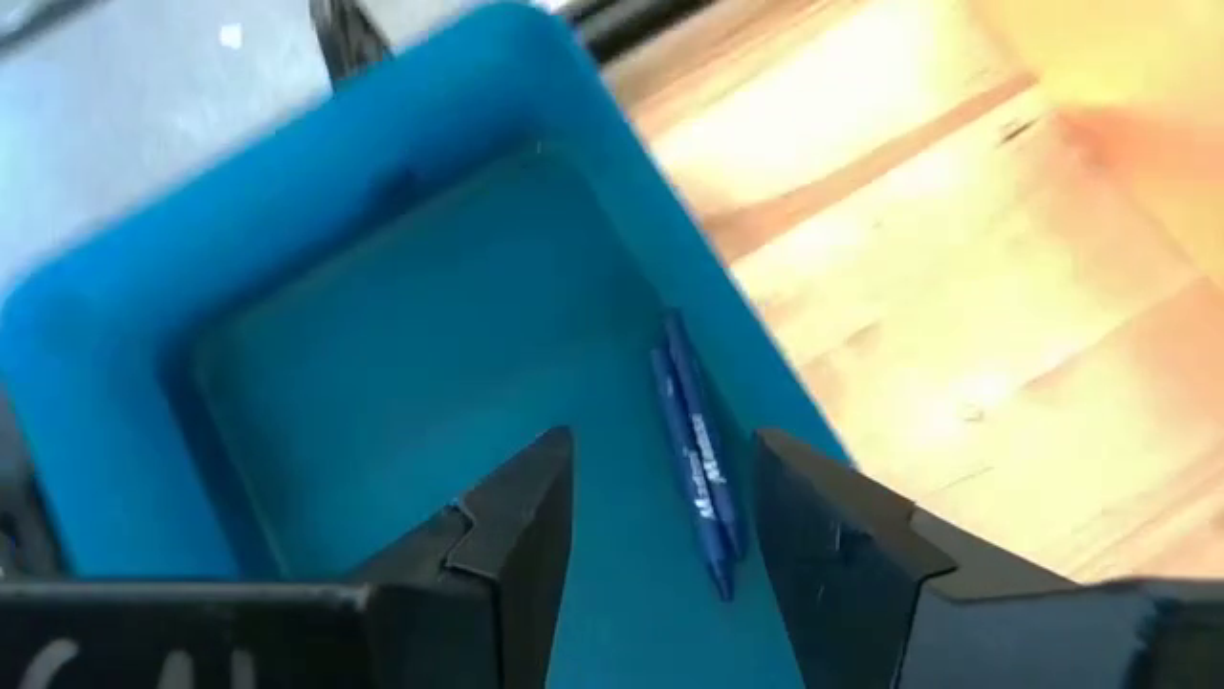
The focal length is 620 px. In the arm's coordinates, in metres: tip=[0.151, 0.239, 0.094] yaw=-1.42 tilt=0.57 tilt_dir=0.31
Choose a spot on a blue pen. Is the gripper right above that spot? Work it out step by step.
Blue pen: at (685, 458)
Going straight down, the gripper lands at: (678, 470)
Offset right in the image ≈ 0.003 m
Offset up in the image ≈ 0.004 m
Image right, in the arm's axes = (cos(yaw), sin(yaw)) = (cos(-1.42), sin(-1.42)) = (0.150, -0.989)
Image up, in the arm's axes = (-sin(yaw), cos(yaw)) = (0.989, 0.150)
Move = offset right * image right + offset up * image up = 0.003 * (0.150, -0.989) + 0.004 * (0.989, 0.150) = (0.004, -0.002) m
Goal = tip + move = (0.151, 0.239) + (0.004, -0.002) = (0.155, 0.237) m
Distance to move = sqrt(0.004^2 + (-0.002)^2) = 0.004 m
Lined up (within 0.02 m)? 0.004 < 0.02, so yes
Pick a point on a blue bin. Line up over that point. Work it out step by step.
Blue bin: at (375, 305)
Going straight down, the gripper lands at: (678, 470)
Offset right in the image ≈ -0.112 m
Offset up in the image ≈ 0.062 m
Image right, in the arm's axes = (cos(yaw), sin(yaw)) = (cos(-1.42), sin(-1.42)) = (0.150, -0.989)
Image up, in the arm's axes = (-sin(yaw), cos(yaw)) = (0.989, 0.150)
Move = offset right * image right + offset up * image up = -0.112 * (0.150, -0.989) + 0.062 * (0.989, 0.150) = (0.045, 0.120) m
Goal = tip + move = (0.151, 0.239) + (0.045, 0.120) = (0.196, 0.359) m
Distance to move = sqrt(0.045^2 + 0.120^2) = 0.128 m
Lined up before the move (within 0.02 m)? 0.128 >= 0.02, so no
